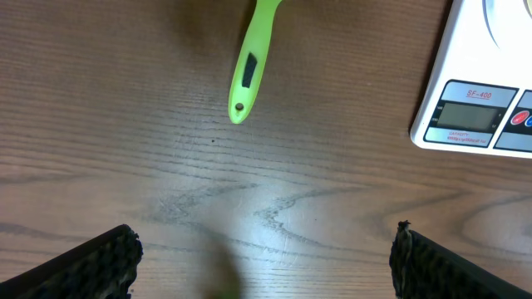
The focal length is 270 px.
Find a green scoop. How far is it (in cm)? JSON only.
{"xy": [253, 57], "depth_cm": 19.8}
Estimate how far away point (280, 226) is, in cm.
26.5
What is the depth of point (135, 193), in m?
0.237
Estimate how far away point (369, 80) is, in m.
0.228
